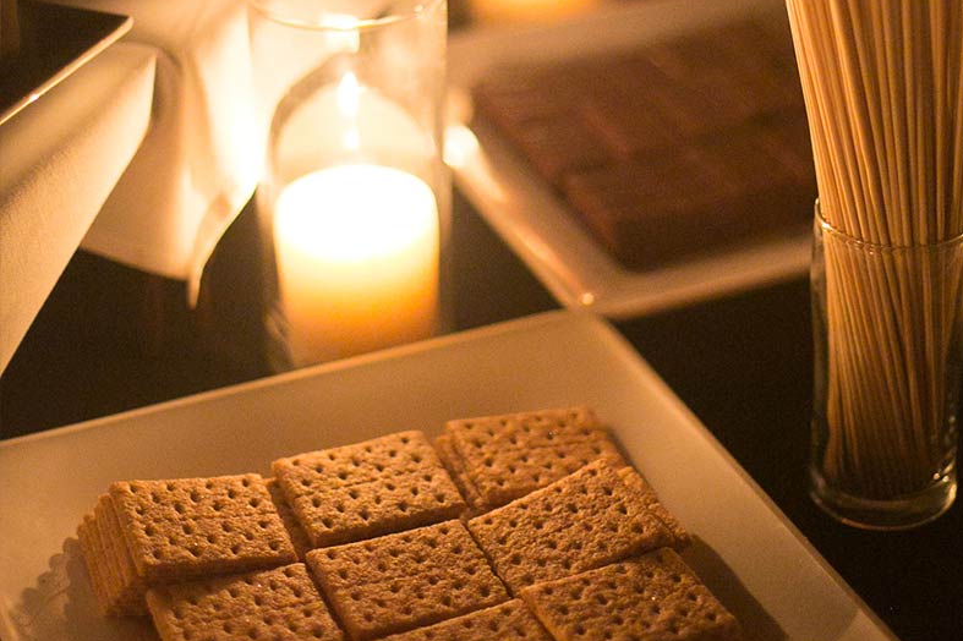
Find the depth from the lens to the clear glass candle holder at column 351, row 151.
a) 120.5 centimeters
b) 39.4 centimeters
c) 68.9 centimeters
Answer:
a)
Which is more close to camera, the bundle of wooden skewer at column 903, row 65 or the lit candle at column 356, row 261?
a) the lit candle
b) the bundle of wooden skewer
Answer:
b)
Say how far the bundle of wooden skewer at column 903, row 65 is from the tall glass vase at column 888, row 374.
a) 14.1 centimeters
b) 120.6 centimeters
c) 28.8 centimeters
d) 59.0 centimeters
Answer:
a)
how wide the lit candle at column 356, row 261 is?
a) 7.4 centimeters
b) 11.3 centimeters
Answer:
a)
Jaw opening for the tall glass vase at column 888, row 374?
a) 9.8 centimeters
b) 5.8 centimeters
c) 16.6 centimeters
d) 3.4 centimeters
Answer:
b)
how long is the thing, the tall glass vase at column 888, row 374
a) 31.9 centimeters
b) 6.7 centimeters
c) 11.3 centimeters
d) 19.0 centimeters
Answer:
c)
